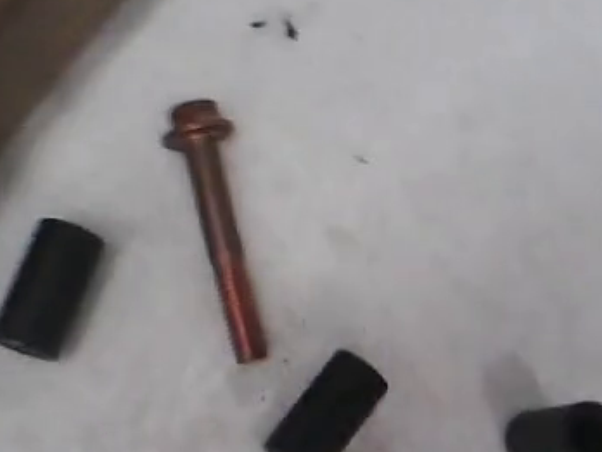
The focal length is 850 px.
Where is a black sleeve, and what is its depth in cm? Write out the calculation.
Position in the image: (326, 414)
Edge pixels: (300, 396), (351, 435)
Apparent size = sqrt((351 - 300)^2 + (435 - 396)^2) = 64 px
Physical size: about 1.5 cm
Distance = focal length * physical size / apparent size = 850 * 1.5 / 64 = 19.9 cm
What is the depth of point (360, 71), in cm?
22.0
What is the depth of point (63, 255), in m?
0.196
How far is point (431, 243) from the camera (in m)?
0.215
